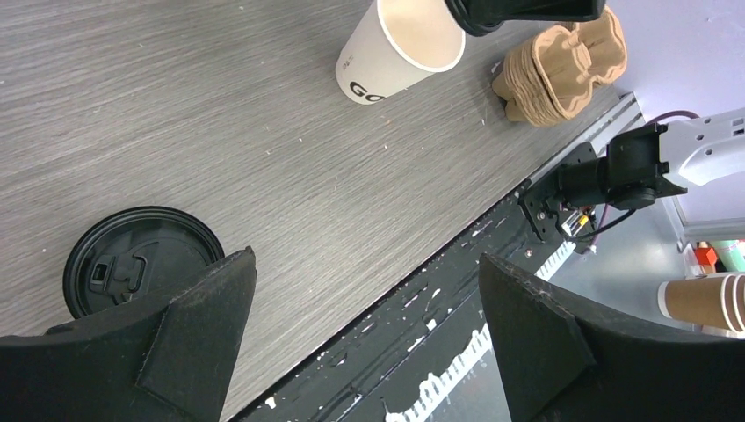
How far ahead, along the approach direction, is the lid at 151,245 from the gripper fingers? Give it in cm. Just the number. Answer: 6.6
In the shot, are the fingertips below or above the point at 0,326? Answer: Above
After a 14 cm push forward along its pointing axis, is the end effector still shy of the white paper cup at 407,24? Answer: Yep
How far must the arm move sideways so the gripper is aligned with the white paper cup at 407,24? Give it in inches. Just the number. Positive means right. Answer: 1.3
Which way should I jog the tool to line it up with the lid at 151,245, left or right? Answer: left
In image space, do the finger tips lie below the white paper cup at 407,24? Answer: Yep
